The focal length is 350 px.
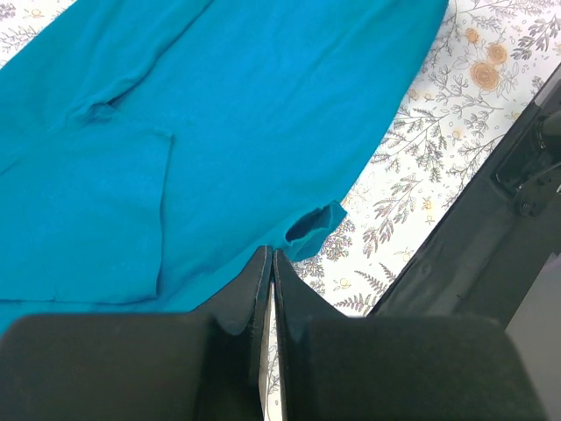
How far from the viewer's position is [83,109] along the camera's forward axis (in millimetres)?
311

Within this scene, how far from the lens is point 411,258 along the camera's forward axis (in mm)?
351

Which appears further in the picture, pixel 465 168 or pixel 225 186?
pixel 465 168

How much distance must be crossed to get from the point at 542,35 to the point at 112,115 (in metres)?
0.54

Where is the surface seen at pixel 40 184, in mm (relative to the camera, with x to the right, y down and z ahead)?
(-204, -25, 298)

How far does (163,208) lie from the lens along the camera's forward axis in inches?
12.39

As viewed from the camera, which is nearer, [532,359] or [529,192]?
[532,359]

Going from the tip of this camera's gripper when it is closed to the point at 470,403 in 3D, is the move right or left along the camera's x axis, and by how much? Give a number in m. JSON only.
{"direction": "right", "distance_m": 0.018}

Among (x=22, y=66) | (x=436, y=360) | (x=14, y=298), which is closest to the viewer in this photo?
(x=436, y=360)

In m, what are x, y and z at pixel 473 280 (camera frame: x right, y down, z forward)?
(0.210, 0.070, 0.358)

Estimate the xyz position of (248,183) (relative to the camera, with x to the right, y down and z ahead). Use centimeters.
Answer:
(-2.4, -2.9, 33.4)

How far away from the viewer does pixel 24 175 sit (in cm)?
29.7

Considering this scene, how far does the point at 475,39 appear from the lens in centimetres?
42.8

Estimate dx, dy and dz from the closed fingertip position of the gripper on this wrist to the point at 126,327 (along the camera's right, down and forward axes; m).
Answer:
(-0.013, -0.007, -0.117)

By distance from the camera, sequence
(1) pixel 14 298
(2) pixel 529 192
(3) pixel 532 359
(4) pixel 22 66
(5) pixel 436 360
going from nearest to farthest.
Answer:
(5) pixel 436 360 < (1) pixel 14 298 < (4) pixel 22 66 < (3) pixel 532 359 < (2) pixel 529 192

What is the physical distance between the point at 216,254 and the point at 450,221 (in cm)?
25.1

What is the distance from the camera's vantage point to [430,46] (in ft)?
1.35

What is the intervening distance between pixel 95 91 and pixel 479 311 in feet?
1.44

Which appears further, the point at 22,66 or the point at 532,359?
the point at 532,359

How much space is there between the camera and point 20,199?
293mm

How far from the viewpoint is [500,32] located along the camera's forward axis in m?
0.44

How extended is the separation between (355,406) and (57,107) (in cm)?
36.9

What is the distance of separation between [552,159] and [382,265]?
0.819 ft

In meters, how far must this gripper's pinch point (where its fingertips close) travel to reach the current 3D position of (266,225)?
0.18

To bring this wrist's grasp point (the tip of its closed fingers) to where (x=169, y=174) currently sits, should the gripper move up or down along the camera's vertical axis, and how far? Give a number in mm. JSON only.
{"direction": "up", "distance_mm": 54}

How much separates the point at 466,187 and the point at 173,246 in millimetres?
320

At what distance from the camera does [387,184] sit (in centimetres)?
36.4
